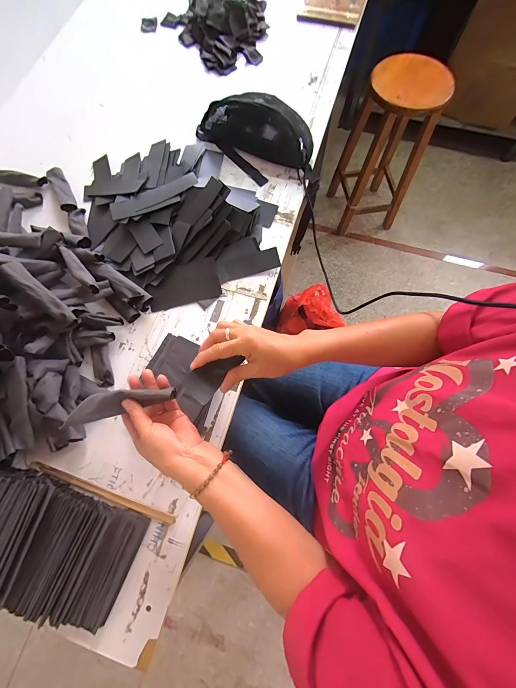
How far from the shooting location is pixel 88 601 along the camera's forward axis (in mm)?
425

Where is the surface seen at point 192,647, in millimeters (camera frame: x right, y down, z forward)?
(-239, 1106, 1038)

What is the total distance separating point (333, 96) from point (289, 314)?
66.2 centimetres

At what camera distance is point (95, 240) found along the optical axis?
631mm

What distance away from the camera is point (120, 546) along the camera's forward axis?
452 mm

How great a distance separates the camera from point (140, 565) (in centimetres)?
45.4

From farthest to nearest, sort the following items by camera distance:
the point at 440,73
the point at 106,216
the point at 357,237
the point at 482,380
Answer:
the point at 357,237, the point at 440,73, the point at 106,216, the point at 482,380

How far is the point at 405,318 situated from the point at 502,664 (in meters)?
0.334

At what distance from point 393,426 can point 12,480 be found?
52.3cm

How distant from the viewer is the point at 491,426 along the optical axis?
22.8 centimetres

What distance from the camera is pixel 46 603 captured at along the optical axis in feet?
1.332

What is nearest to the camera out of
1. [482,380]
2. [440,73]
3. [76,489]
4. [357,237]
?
[482,380]

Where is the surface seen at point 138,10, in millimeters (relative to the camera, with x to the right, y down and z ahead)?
(-359, -1005, 857)

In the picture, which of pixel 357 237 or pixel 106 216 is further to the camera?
pixel 357 237

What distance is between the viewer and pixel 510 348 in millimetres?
268

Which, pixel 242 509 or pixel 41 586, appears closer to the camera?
pixel 242 509

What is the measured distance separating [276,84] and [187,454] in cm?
97.9

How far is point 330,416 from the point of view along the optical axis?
49.3 centimetres

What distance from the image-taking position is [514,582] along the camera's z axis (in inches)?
6.58

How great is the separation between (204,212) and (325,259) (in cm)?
102.7

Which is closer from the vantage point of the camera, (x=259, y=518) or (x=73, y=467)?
(x=259, y=518)

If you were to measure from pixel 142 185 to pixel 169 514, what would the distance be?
2.205 feet

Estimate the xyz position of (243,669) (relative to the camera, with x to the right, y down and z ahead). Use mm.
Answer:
(-50, 1164, 1017)
